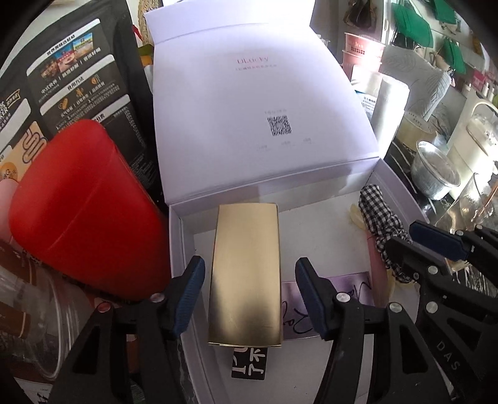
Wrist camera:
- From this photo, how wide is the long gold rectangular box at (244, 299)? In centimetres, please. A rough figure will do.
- About 4 centimetres.
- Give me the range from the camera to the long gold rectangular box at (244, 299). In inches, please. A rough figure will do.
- Depth: 4 inches.
